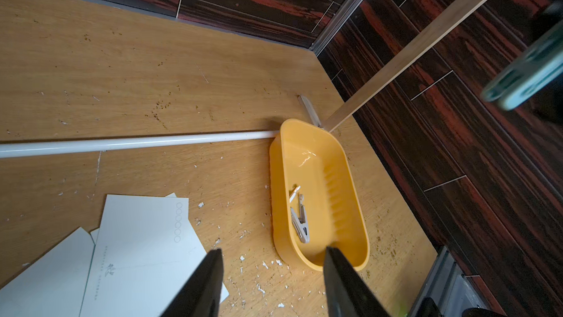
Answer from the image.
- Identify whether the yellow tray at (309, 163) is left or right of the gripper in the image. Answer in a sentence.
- I'm going with right.
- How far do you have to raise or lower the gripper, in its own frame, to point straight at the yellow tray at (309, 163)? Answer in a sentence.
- It's 160 mm down in the gripper's frame.
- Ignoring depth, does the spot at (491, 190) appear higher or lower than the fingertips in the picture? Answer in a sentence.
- The spot at (491, 190) is higher in the picture.
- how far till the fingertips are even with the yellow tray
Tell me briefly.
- 324 mm.
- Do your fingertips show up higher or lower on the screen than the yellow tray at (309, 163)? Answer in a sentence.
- The fingertips are lower in the shot.
